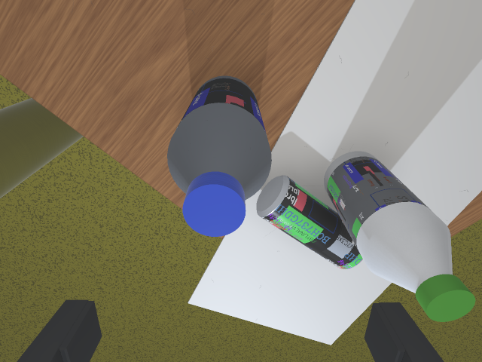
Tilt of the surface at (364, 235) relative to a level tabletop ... 90 degrees
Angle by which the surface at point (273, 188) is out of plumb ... 0 degrees
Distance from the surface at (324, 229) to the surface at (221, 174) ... 0.21 metres
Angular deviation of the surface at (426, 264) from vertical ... 30 degrees
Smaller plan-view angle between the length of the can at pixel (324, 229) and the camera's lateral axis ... 38 degrees
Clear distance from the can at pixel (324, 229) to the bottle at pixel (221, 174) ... 0.06 metres
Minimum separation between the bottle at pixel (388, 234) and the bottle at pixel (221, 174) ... 0.10 metres
